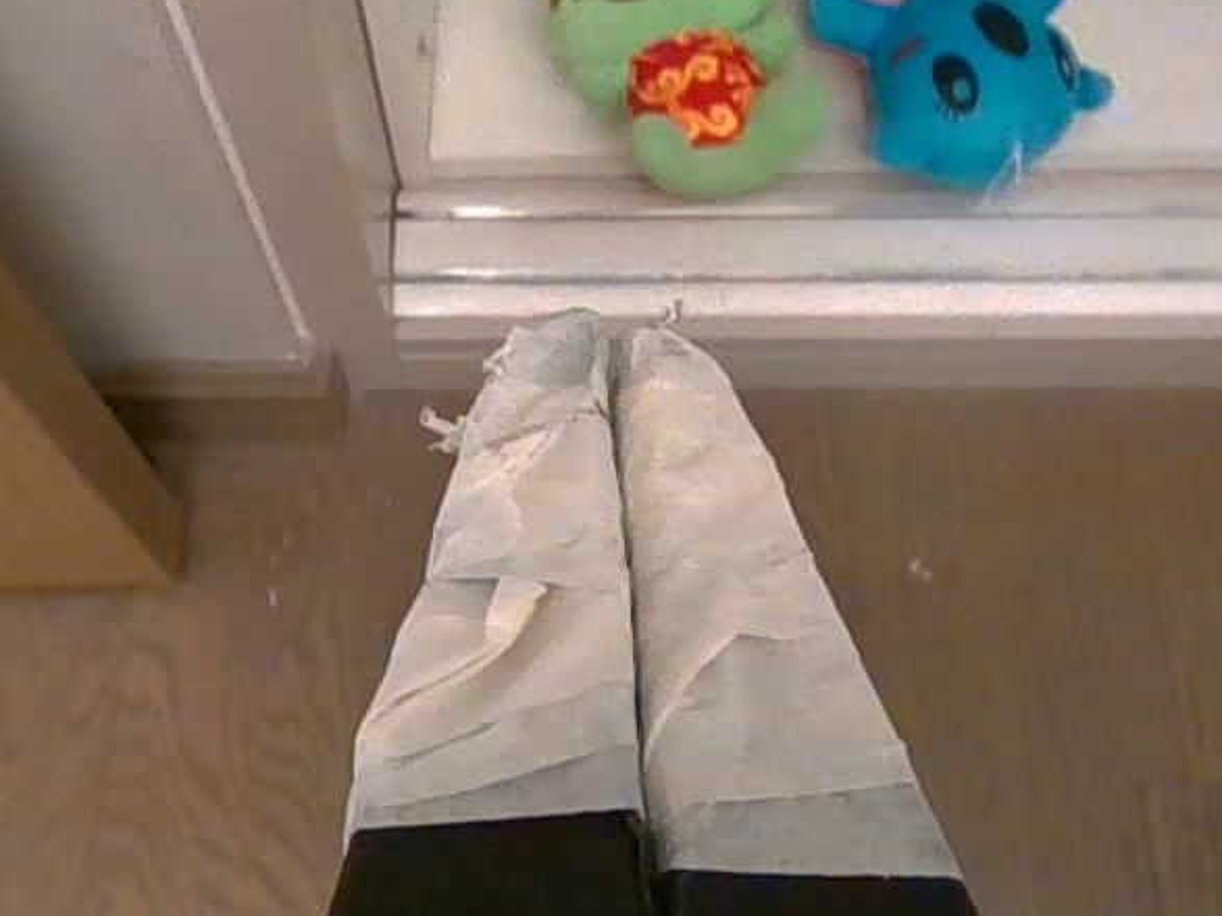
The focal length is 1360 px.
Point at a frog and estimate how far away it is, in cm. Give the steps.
Location: (675, 34)
Endpoints: (574, 88), (780, 1)
Size in the image = √((780 - 574)² + (88 - 1)²) = 224 px
True size ≈ 11.9 cm
Distance from the camera = focal length · true size / size in the image = 1360 · 11.9 / 224 = 72.2 cm
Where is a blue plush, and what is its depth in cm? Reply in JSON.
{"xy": [979, 80], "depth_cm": 67.8}
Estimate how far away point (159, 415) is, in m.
0.780
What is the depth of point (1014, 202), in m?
0.760
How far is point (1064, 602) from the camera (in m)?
0.730
